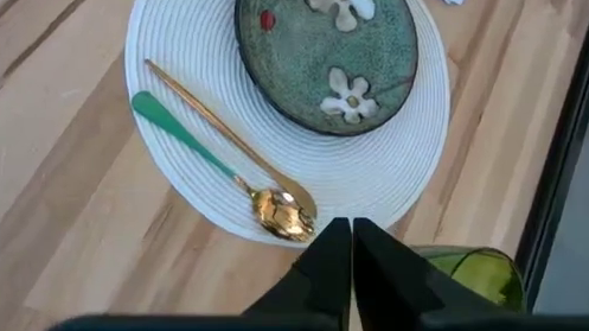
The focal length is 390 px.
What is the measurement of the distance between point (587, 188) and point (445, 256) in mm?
2048

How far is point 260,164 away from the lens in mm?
382

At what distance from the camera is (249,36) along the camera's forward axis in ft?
1.21

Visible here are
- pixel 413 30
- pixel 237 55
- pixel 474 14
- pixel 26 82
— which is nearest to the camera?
pixel 26 82

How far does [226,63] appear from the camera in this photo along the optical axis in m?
0.38

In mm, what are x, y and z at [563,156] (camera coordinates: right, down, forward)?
(398, -14, 543)

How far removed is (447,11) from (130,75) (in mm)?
394

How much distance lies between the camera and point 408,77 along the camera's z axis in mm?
433

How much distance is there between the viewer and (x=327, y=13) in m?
0.41

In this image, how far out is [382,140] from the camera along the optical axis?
1.441 feet

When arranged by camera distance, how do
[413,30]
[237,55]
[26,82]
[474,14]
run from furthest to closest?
[474,14]
[413,30]
[237,55]
[26,82]

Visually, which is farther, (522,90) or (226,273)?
(522,90)

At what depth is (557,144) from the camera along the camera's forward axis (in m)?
0.55

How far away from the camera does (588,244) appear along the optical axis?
1814mm

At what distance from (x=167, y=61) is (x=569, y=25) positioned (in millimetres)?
618

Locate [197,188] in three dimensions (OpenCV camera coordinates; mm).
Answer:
(-89, 21, 360)

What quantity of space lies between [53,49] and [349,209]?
1.014ft

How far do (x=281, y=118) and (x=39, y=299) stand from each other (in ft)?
0.85

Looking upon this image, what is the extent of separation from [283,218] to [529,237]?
37.6 centimetres

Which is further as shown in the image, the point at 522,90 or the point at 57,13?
the point at 522,90

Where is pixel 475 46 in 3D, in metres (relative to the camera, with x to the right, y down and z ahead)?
(0.247, -0.161, 0.509)

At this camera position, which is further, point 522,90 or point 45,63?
point 522,90

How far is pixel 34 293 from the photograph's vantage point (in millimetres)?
313
